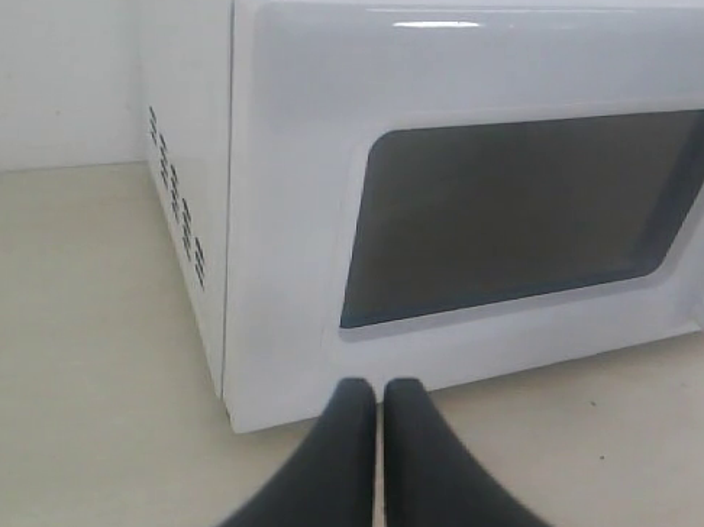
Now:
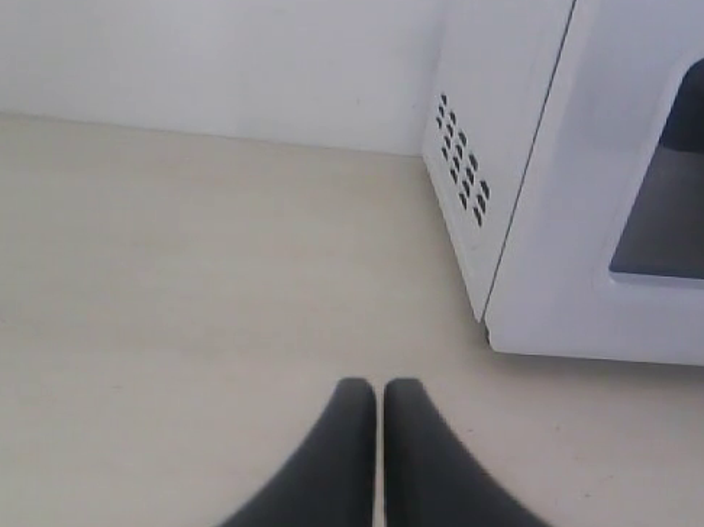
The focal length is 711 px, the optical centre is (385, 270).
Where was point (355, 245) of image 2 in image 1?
[74, 310]
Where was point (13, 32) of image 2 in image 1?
out of view
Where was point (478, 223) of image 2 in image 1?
[201, 287]
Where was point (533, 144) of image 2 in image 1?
[228, 224]
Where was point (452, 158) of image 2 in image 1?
[170, 190]
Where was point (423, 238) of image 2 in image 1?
[158, 279]
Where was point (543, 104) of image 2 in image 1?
[228, 185]
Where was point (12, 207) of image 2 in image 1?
out of view
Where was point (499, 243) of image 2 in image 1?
[220, 321]
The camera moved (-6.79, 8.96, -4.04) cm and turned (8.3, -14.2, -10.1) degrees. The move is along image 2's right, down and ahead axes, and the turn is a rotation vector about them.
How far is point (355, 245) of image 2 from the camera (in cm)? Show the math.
Match in image 1: (74, 310)
Lens distortion: small
Without the rotation = (74, 310) rotated by (-8.3, 14.2, 10.1) degrees = (253, 371)
Disparity in y = 371 - 245 = 126 px
Pixels from centre = 371 - 270 = 101 px
Depth = (focal length × move down - pixels from centre × move ahead) / disparity = (711 × 8.96 - 101 × (-4.04)) / 126 = (6370.56 - (-408.04)) / 126 = 6778.6 / 126 = 53.8 cm
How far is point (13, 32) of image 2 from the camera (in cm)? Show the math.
Match in image 1: out of view, so can't triangulate
Estimated depth ≈ 58.6 cm
